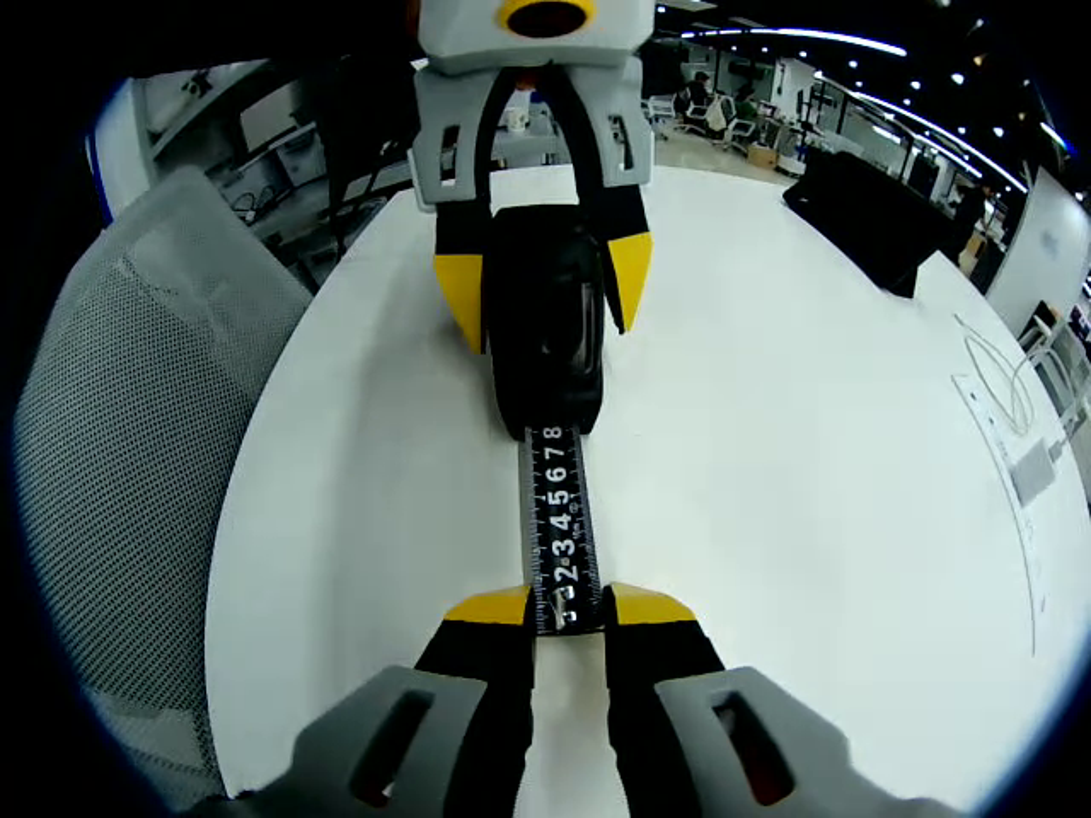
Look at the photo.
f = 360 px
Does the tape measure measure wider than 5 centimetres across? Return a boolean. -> False
